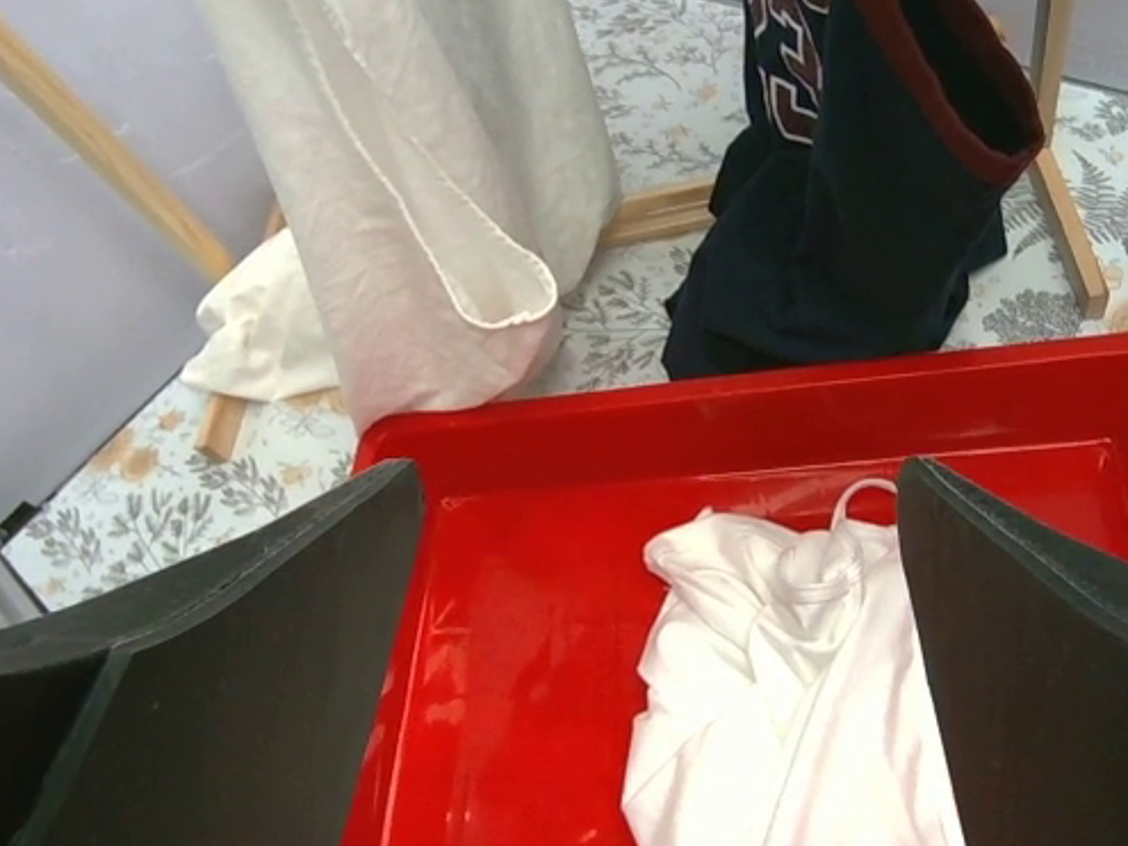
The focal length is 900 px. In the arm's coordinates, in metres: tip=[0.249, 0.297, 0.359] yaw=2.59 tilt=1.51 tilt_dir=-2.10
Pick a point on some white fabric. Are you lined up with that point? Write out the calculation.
White fabric: at (787, 778)
Where the gripper would land if it went straight down: (839, 807)
Gap right in the image: about -0.021 m
Gap up in the image: about 0.011 m
Image right, in the arm's axes = (cos(yaw), sin(yaw)) = (cos(2.59), sin(2.59)) = (-0.852, 0.524)
Image up, in the arm's axes = (-sin(yaw), cos(yaw)) = (-0.524, -0.852)
Move = gap right * image right + gap up * image up = -0.021 * (-0.852, 0.524) + 0.011 * (-0.524, -0.852) = (0.012, -0.020) m
New position = tip + move = (0.249, 0.297) + (0.012, -0.020) = (0.261, 0.277) m
Distance to move = sqrt(0.012^2 + (-0.020)^2) = 0.023 m
Lined up (within 0.02 m)? 0.023 >= 0.02, so no
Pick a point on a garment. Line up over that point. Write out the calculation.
Garment: at (894, 128)
Where the gripper would land if it went straight down: (839, 807)
Gap right in the image: about 0.062 m
Gap up in the image: about 0.201 m
Image right, in the arm's axes = (cos(yaw), sin(yaw)) = (cos(2.59), sin(2.59)) = (-0.852, 0.524)
Image up, in the arm's axes = (-sin(yaw), cos(yaw)) = (-0.524, -0.852)
Move = gap right * image right + gap up * image up = 0.062 * (-0.852, 0.524) + 0.201 * (-0.524, -0.852) = (-0.158, -0.139) m
New position = tip + move = (0.249, 0.297) + (-0.158, -0.139) = (0.091, 0.158) m
Distance to move = sqrt((-0.158)^2 + (-0.139)^2) = 0.210 m
Lined up already (within 0.02 m)? 0.210 >= 0.02, so no
